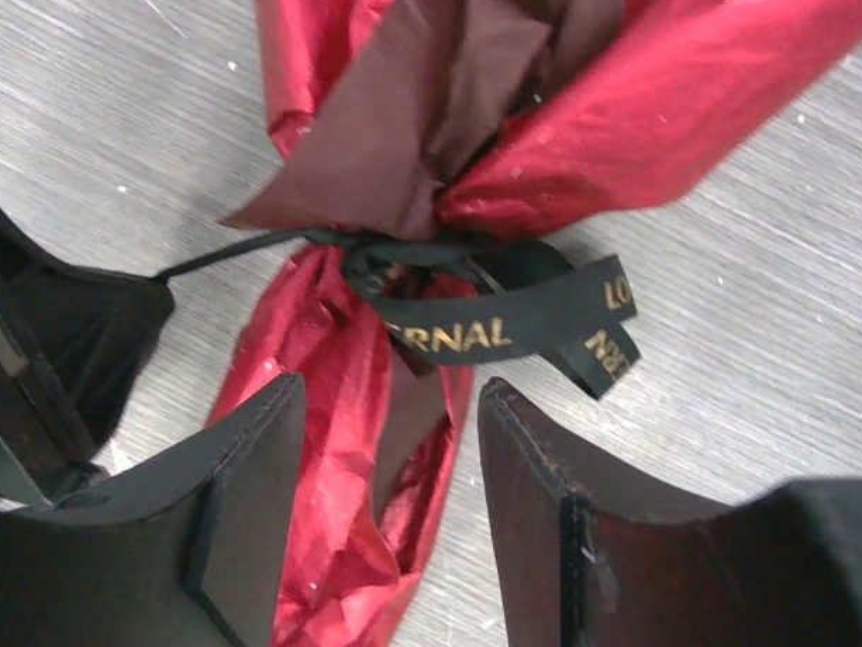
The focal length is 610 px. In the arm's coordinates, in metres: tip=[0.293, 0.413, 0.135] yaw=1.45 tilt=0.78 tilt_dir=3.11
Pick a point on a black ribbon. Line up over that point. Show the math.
Black ribbon: pixel (550, 309)
Where the gripper would land: (405, 354)
Offset right in the picture: about 0.048 m
Offset up in the picture: about 0.015 m
Picture right, in the arm's axes = (cos(yaw), sin(yaw)) = (cos(1.45), sin(1.45)) = (0.121, 0.993)
Picture up, in the arm's axes = (-sin(yaw), cos(yaw)) = (-0.993, 0.121)
Move = offset right * picture right + offset up * picture up = 0.048 * (0.121, 0.993) + 0.015 * (-0.993, 0.121) = (-0.009, 0.049) m
New position = tip + move = (0.293, 0.413) + (-0.009, 0.049) = (0.284, 0.462) m
Distance to move = sqrt((-0.009)^2 + 0.049^2) = 0.050 m
Already lined up (within 0.02 m)? 0.050 >= 0.02, so no
